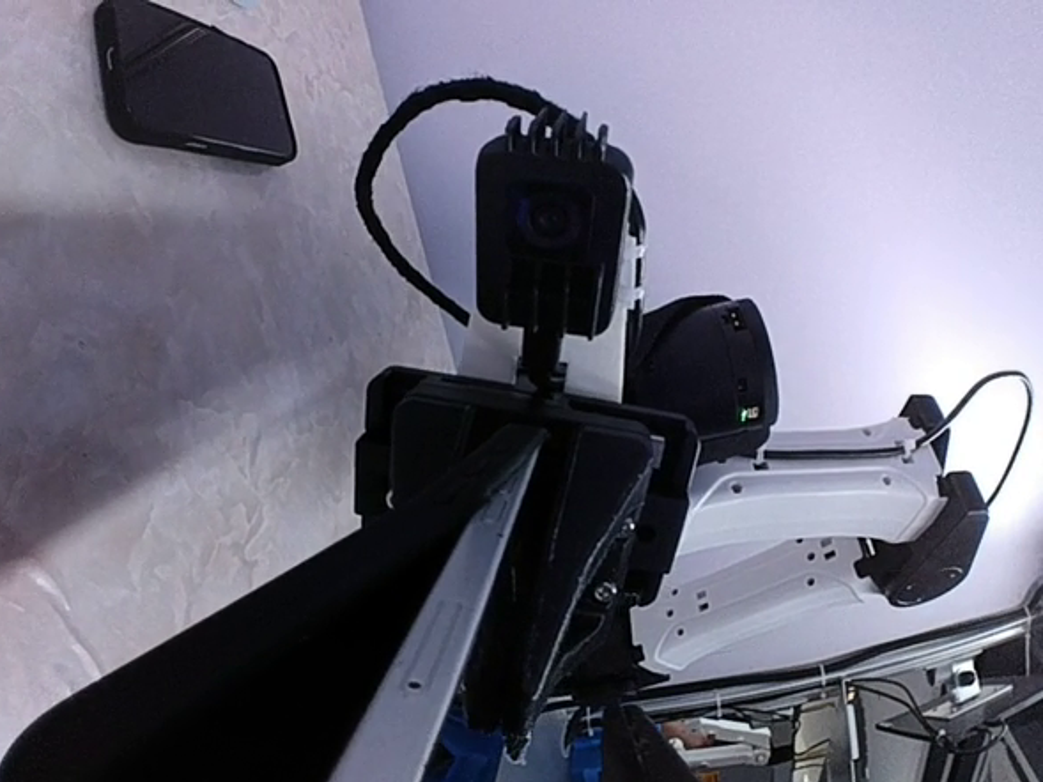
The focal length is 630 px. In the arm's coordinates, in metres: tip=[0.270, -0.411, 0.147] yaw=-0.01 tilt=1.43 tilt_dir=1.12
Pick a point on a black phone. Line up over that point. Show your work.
Black phone: pixel (186, 87)
Going straight down, the gripper lands at: (17, 711)
Offset right in the image ≈ -0.055 m (as if seen from straight overhead; perspective puts the point's pixel right of the landing spot)
Offset up in the image ≈ 0.256 m
Image right, in the arm's axes = (cos(yaw), sin(yaw)) = (cos(-0.01), sin(-0.01)) = (1.000, -0.010)
Image up, in the arm's axes = (-sin(yaw), cos(yaw)) = (0.010, 1.000)
Move = offset right · image right + offset up · image up = -0.055 · (1.000, -0.010) + 0.256 · (0.010, 1.000) = (-0.052, 0.257) m
Goal = tip + move = (0.270, -0.411) + (-0.052, 0.257) = (0.218, -0.154) m
Distance to move = √((-0.052)² + 0.257²) = 0.262 m
Lined up already (within 0.02 m)? 0.262 ≥ 0.02, so no
